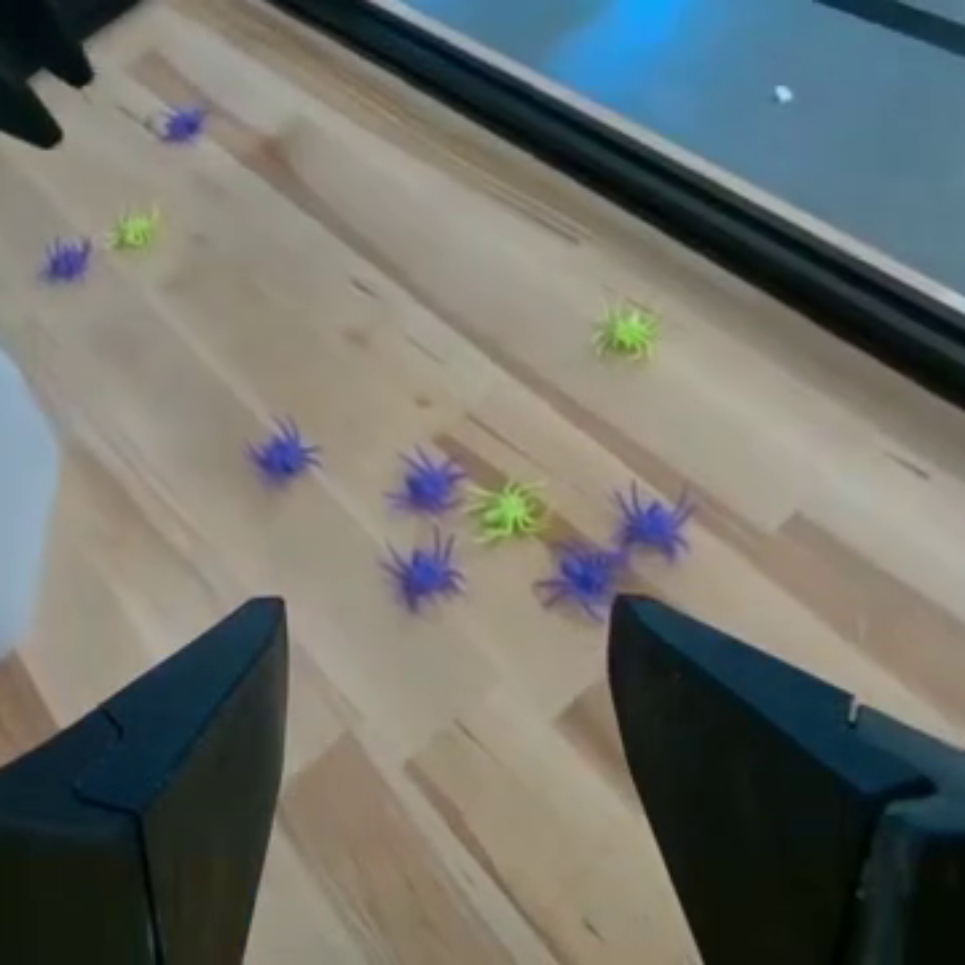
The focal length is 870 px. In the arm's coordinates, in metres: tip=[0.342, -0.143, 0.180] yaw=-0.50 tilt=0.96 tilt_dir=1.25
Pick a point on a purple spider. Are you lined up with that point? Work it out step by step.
Purple spider: pixel (424, 574)
Going straight down, the gripper lands at: (564, 869)
Gap right in the picture ≈ -0.039 m
Gap up in the picture ≈ 0.101 m
Picture right, in the arm's axes = (cos(yaw), sin(yaw)) = (cos(-0.50), sin(-0.50)) = (0.878, -0.479)
Picture up, in the arm's axes = (-sin(yaw), cos(yaw)) = (0.479, 0.878)
Move = gap right * picture right + gap up * picture up = -0.039 * (0.878, -0.479) + 0.101 * (0.479, 0.878) = (0.014, 0.107) m
Goal = tip + move = (0.342, -0.143) + (0.014, 0.107) = (0.356, -0.036) m
Distance to move = sqrt(0.014^2 + 0.107^2) = 0.108 m
Lined up (within 0.02 m)? 0.108 >= 0.02, so no
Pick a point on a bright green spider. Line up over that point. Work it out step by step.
Bright green spider: pixel (507, 510)
Going straight down, the gripper lands at: (564, 869)
Gap right in the picture ≈ -0.008 m
Gap up in the picture ≈ 0.125 m
Picture right, in the arm's axes = (cos(yaw), sin(yaw)) = (cos(-0.50), sin(-0.50)) = (0.878, -0.479)
Picture up, in the arm's axes = (-sin(yaw), cos(yaw)) = (0.479, 0.878)
Move = gap right * picture right + gap up * picture up = -0.008 * (0.878, -0.479) + 0.125 * (0.479, 0.878) = (0.053, 0.114) m
Goal = tip + move = (0.342, -0.143) + (0.053, 0.114) = (0.395, -0.029) m
Distance to move = sqrt(0.053^2 + 0.114^2) = 0.126 m
Lined up before moving (within 0.02 m)? 0.126 >= 0.02, so no
